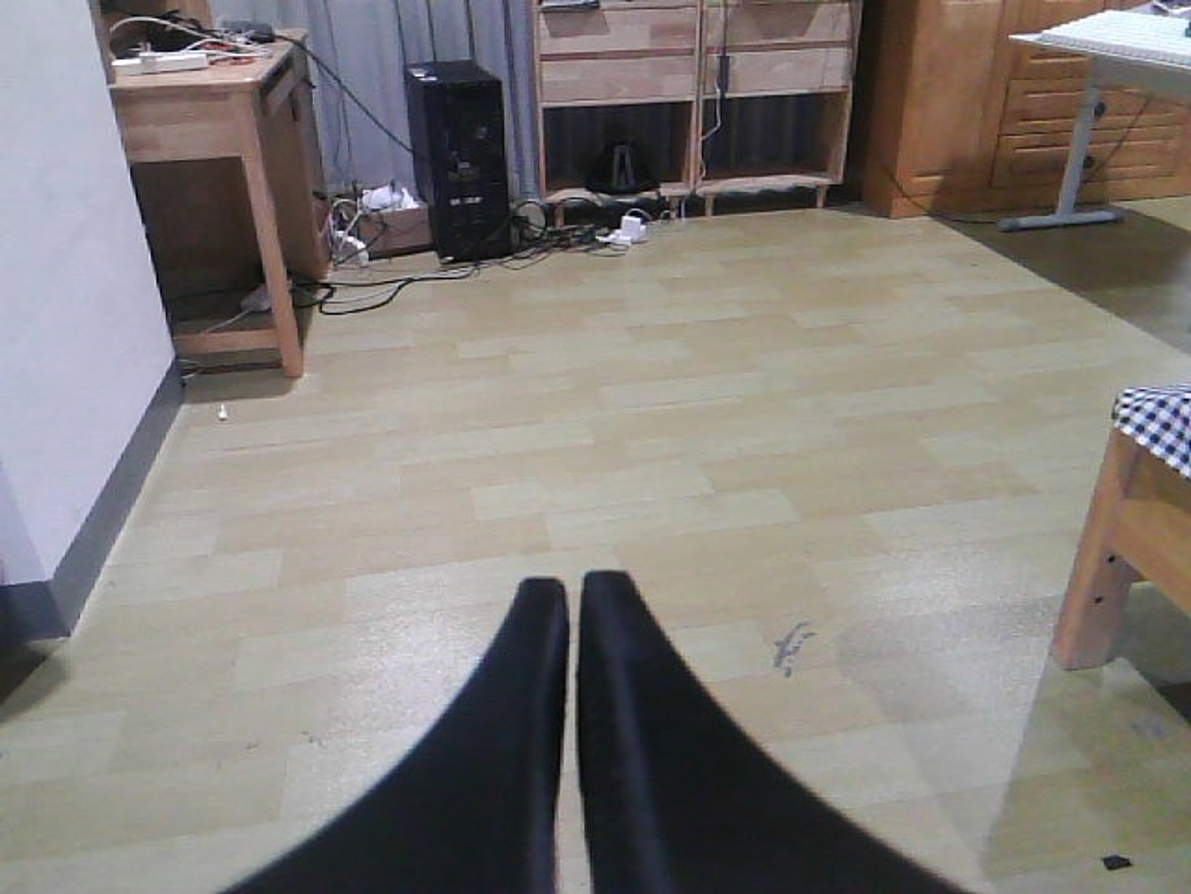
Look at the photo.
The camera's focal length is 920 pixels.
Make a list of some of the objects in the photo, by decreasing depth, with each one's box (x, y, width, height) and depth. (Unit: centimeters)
wooden drawer unit: [992, 127, 190, 61]; 347.8 cm
black bag: [584, 142, 75, 54]; 341.4 cm
gray curtain: [210, 0, 328, 196]; 338.9 cm
wooden drawer unit: [1001, 78, 184, 58]; 338.3 cm
wooden cabinet: [858, 0, 333, 216]; 334.6 cm
wooden drawer unit: [703, 47, 147, 50]; 334.2 cm
wooden cabinet: [532, 0, 330, 203]; 331.8 cm
white power adapter: [597, 212, 51, 36]; 327.1 cm
wooden drawer unit: [540, 56, 156, 50]; 326.3 cm
wooden drawer unit: [538, 4, 160, 57]; 316.4 cm
white power adapter: [331, 231, 39, 35]; 312.8 cm
black computer tower: [406, 61, 104, 200]; 288.8 cm
white power adapter: [240, 283, 32, 30]; 276.5 cm
wooden desk: [110, 43, 218, 333]; 216.6 cm
wooden bench: [1051, 386, 140, 283]; 119.8 cm

